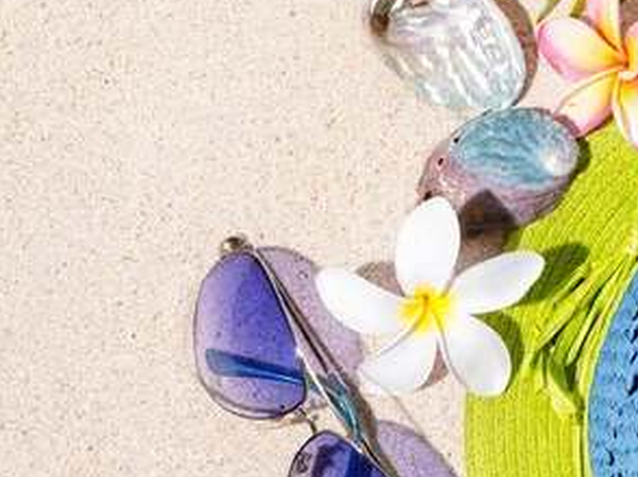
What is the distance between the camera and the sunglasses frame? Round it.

About 0.73 meters from the camera.

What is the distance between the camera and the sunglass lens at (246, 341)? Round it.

About 0.73 meters from the camera.

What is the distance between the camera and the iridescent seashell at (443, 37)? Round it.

About 0.73 meters from the camera.

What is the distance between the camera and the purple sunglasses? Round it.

About 0.73 meters from the camera.

